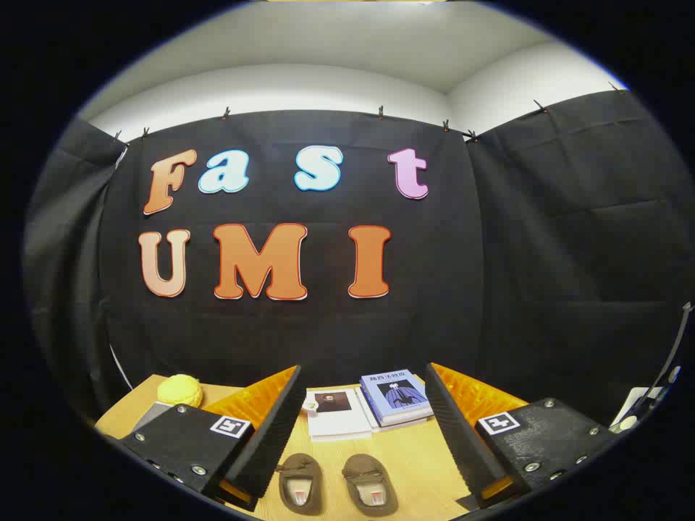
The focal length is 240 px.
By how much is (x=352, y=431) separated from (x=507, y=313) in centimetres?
78.7

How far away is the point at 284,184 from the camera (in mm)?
880

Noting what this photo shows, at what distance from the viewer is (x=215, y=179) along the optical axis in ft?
2.73

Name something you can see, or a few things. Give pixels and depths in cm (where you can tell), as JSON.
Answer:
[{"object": "blue book", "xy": [397, 396], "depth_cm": 51.7}, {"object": "wooden table", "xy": [417, 463]}, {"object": "white book", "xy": [337, 412], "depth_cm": 54.1}]

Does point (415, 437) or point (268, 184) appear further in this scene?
point (268, 184)

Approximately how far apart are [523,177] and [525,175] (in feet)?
0.06

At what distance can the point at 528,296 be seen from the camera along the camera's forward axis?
28.42 inches

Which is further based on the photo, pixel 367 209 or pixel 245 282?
pixel 367 209

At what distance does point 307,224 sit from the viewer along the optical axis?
88.0cm

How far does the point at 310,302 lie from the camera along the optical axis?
0.86 metres

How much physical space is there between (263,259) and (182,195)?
51.3 centimetres

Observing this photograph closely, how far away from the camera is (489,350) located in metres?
0.84

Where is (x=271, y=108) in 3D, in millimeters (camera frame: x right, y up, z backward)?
(-460, 1002, -1046)

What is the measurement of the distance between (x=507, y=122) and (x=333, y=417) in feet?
5.15

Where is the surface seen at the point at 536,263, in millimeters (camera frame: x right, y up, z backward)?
(730, -5, -708)

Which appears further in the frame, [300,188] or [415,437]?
[300,188]

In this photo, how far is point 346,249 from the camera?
2.938ft

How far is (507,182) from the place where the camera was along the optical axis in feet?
2.78
